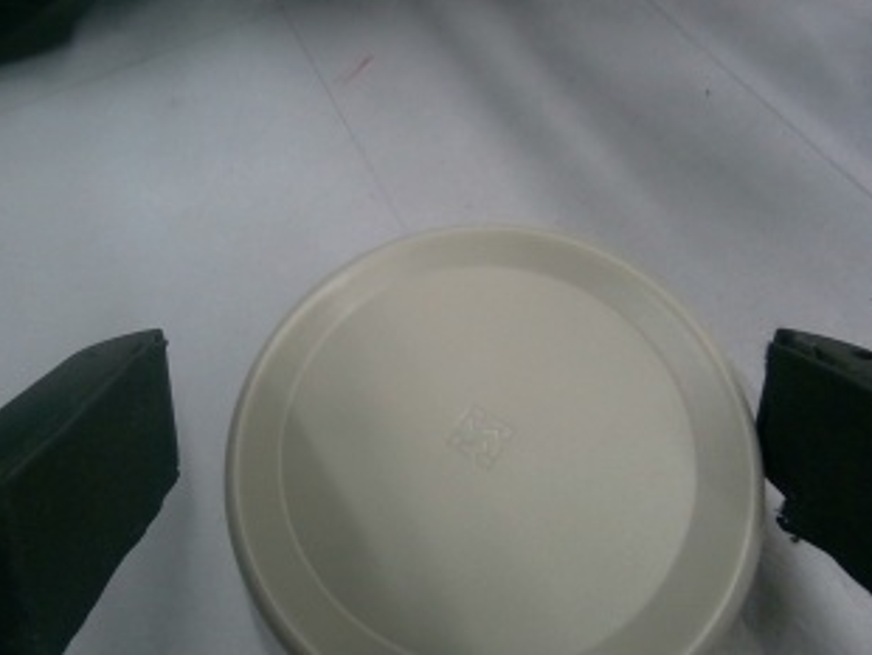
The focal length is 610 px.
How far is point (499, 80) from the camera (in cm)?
16.0
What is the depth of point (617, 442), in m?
0.079
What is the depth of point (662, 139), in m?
0.144
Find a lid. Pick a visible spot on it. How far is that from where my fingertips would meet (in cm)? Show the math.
Where the fingertips would meet: pixel (455, 352), depth ≈ 11.2 cm
Lid: pixel (496, 482), depth ≈ 7.9 cm
Forward = object depth − fingertip depth = 7.9 − 11.2 = -3.3 cm
Right of the fingertips ≈ 0.3 cm
Down from the fingertips ≈ 1.5 cm
Distance = √(forward² + right² + down²) = √((-3.3)² + 0.3² + 1.5²) = 3.6 cm
